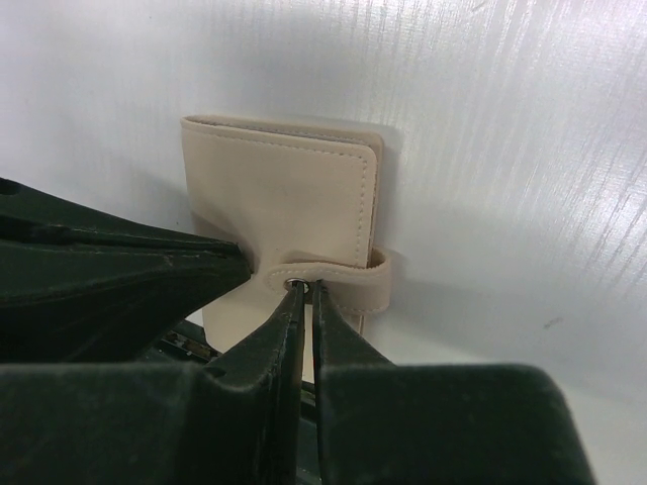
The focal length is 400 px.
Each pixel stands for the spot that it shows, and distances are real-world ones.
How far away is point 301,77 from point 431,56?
1.70 inches

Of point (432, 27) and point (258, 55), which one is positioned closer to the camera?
point (432, 27)

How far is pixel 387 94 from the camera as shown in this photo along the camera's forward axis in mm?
127

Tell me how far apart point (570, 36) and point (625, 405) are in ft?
0.402

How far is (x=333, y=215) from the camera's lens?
0.135 meters

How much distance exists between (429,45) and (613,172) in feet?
0.210

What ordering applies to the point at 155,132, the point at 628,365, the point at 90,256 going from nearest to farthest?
the point at 90,256
the point at 628,365
the point at 155,132

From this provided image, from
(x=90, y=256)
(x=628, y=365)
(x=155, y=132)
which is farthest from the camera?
(x=155, y=132)

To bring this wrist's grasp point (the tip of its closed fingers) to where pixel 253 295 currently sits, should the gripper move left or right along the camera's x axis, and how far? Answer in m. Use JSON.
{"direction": "left", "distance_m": 0.025}

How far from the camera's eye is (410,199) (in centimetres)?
13.7

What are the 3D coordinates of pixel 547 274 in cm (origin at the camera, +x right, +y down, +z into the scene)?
(7.3, 1.0, 12.9)

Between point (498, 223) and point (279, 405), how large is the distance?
0.314 feet

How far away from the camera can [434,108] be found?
0.404 feet

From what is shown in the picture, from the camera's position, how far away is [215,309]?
0.180 meters

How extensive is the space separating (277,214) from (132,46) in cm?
9.0

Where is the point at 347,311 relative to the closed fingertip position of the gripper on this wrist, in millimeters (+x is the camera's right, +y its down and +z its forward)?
(14, 6, 1)

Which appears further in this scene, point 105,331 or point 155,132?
point 155,132

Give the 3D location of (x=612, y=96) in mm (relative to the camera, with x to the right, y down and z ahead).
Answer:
(77, -40, 105)

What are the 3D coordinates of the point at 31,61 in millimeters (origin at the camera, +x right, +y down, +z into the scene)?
(-134, -83, 178)

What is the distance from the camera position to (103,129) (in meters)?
0.178

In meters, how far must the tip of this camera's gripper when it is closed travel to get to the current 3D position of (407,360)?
0.051

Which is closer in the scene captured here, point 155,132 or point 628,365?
point 628,365

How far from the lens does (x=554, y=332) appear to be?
136 millimetres

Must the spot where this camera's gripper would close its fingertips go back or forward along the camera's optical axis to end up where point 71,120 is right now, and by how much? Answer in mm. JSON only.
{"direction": "forward", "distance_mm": 34}

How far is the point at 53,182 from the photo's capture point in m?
0.205

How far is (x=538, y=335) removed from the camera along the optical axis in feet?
0.456

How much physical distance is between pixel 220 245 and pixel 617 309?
137mm
